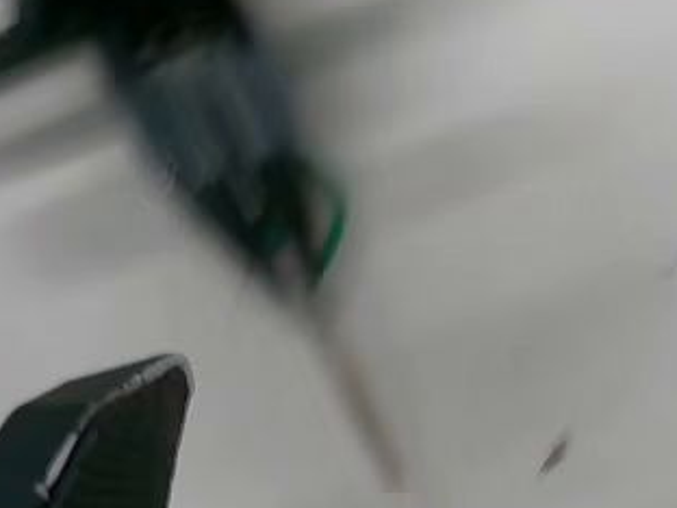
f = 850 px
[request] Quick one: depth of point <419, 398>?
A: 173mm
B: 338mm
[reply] A
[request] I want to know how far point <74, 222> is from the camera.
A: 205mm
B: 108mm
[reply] A
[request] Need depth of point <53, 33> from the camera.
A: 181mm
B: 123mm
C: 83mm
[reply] A
